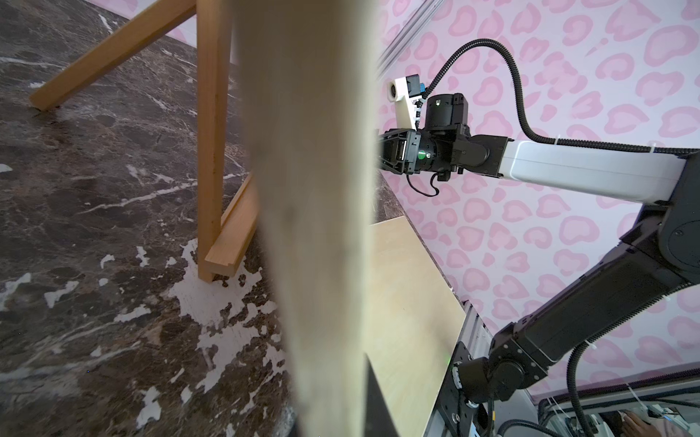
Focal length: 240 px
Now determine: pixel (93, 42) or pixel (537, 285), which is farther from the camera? Pixel (537, 285).
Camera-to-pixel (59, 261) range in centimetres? Its depth is about 18.7cm.
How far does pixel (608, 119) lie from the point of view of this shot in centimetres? Approximately 55.6cm.
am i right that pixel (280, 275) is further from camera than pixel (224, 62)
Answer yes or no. No.
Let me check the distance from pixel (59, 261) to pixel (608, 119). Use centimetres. I get 93.3cm.
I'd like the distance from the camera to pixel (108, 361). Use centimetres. Depth: 17.8cm.
